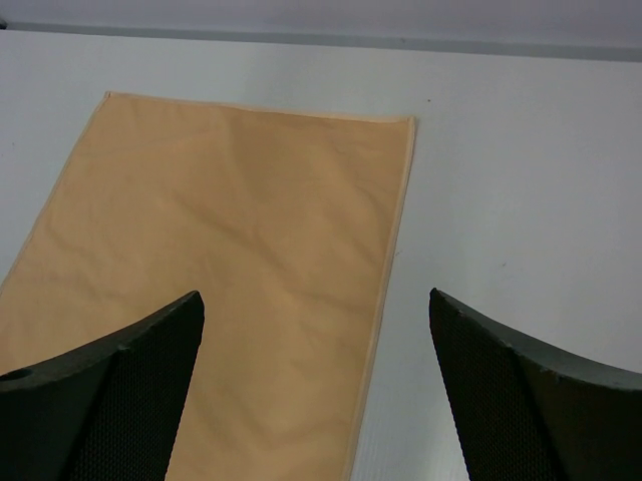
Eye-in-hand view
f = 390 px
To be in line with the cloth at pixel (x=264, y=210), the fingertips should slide 6.2 cm to the left.
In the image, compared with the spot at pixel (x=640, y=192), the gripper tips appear lower.
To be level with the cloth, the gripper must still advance 25.1 cm.
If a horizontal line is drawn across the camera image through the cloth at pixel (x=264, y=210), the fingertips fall below it.
